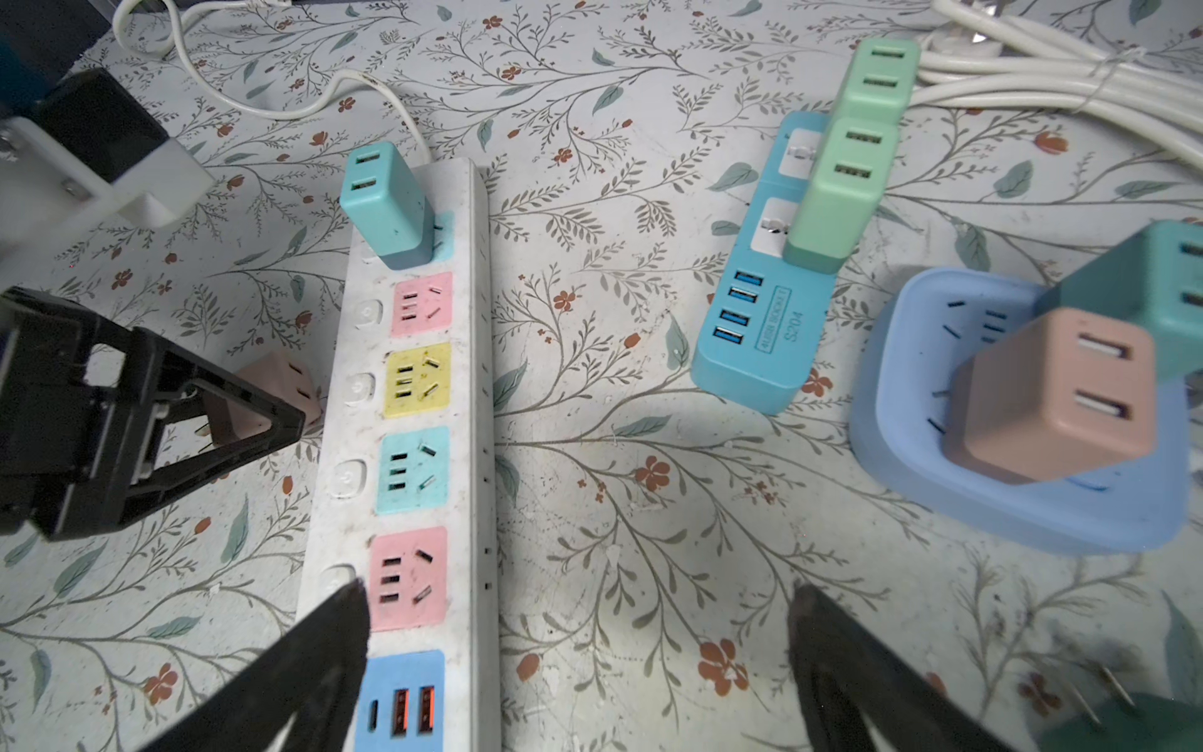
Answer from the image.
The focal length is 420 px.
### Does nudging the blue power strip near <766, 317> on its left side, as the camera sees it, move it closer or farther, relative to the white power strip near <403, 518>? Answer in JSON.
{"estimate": "farther"}

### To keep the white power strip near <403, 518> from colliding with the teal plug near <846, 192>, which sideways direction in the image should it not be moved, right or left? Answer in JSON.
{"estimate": "right"}

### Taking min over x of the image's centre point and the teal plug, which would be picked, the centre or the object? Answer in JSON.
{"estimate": "the centre"}

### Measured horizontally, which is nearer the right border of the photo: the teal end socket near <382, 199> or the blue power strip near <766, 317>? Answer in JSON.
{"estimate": "the blue power strip"}

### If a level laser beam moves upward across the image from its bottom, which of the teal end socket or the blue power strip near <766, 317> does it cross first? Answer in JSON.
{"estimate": "the blue power strip"}

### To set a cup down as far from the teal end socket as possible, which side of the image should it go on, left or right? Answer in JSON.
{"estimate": "right"}

